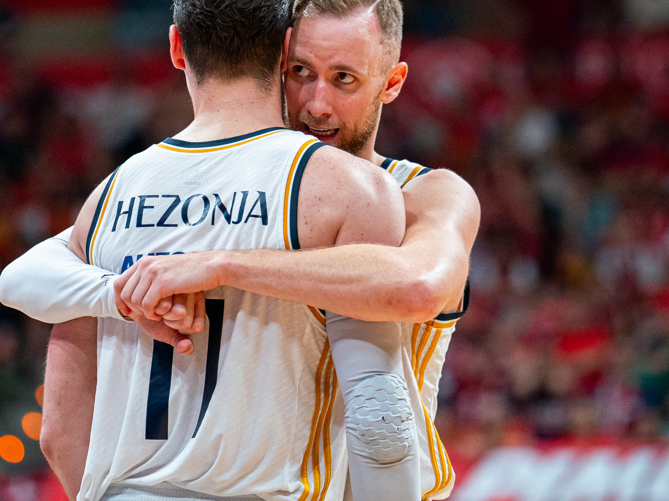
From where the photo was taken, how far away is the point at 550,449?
10704 mm

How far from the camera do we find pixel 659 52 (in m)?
15.6

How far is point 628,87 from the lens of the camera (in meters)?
15.3

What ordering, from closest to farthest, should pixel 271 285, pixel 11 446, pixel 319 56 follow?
pixel 271 285
pixel 319 56
pixel 11 446

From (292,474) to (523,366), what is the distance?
9.07 m

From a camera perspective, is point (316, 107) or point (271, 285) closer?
point (271, 285)

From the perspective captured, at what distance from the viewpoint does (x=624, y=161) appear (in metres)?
14.6

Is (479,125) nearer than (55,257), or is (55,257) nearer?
(55,257)

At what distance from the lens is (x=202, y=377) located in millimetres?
2882

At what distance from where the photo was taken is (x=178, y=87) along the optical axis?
16.0 m

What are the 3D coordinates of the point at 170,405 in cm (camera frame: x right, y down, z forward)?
(-39, 37, 289)

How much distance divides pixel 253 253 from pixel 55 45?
54.4 feet

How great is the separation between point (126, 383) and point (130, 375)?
0.03 meters

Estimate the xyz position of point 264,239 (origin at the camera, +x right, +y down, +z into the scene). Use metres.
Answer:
(-0.17, -0.03, 2.86)

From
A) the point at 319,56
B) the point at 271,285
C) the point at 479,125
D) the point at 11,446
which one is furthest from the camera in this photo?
the point at 479,125

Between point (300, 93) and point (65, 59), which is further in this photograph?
point (65, 59)

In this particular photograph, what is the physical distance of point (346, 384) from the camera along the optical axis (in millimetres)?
2830

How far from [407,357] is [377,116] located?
77 cm

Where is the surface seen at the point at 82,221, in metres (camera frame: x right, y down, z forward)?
(-0.66, -0.08, 3.17)

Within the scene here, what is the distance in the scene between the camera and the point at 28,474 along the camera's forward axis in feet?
38.9

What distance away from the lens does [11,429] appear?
12.9 metres

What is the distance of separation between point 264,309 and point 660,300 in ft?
34.0

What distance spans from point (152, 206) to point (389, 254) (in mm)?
601
